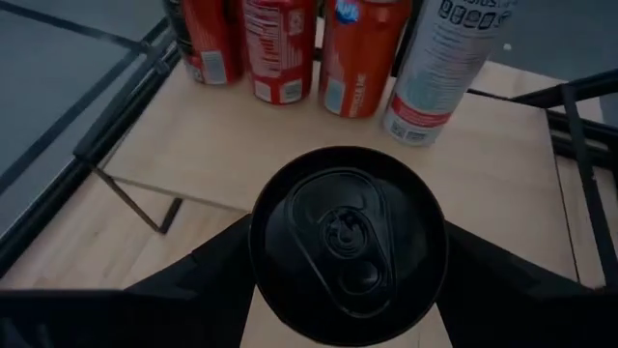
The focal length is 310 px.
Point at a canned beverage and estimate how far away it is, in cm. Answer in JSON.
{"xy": [460, 25], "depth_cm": 19.2}
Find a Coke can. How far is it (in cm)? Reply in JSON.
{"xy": [280, 19], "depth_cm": 23.1}
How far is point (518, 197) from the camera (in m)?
0.280
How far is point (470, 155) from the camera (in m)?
0.301
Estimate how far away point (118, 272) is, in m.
0.368
